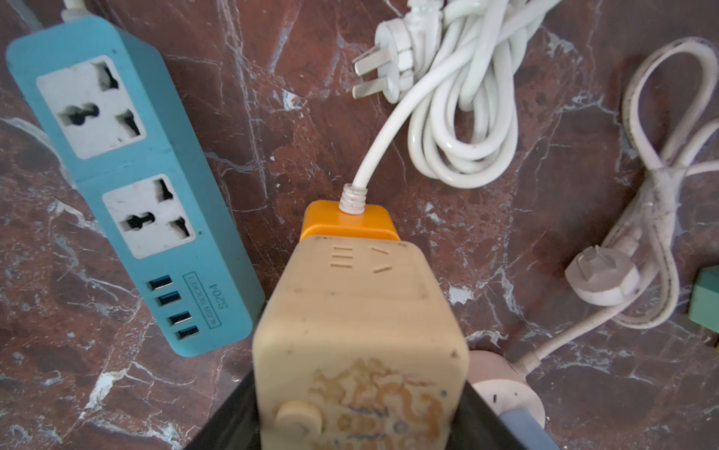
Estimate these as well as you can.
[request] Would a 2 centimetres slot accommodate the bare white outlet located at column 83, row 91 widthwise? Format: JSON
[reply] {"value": false}
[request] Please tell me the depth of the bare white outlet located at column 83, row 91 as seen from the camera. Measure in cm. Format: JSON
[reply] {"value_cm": 11.2}
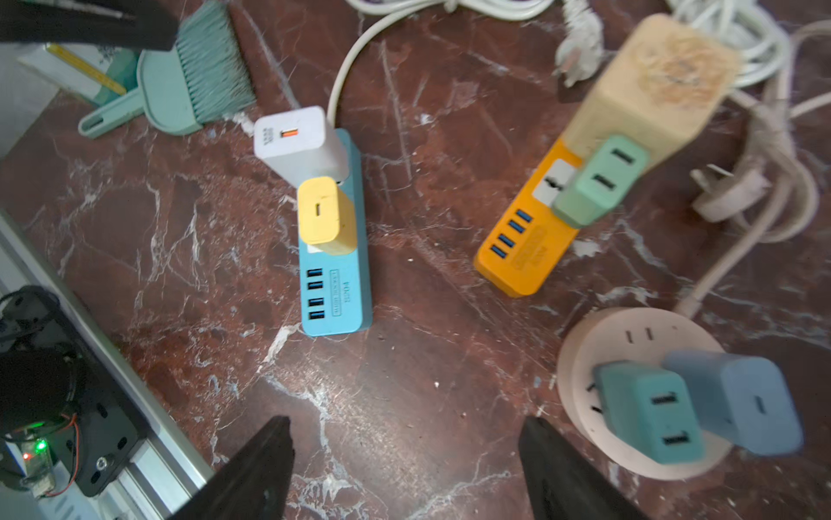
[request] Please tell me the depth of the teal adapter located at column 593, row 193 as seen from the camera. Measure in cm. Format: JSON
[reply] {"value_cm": 16.8}
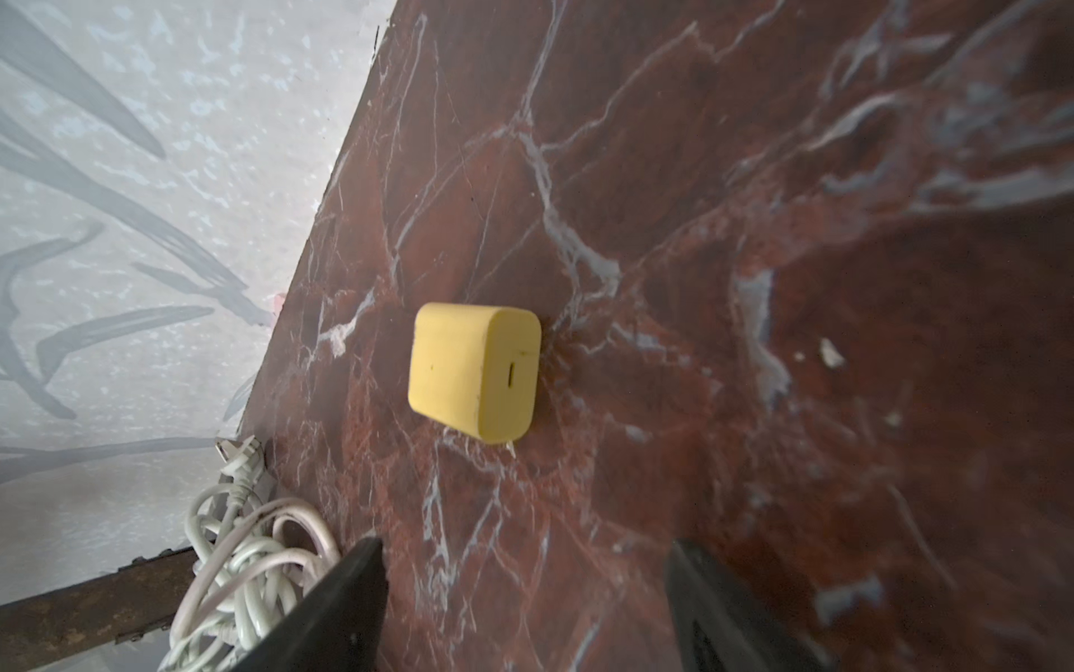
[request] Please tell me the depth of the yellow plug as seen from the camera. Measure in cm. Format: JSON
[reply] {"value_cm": 12.2}
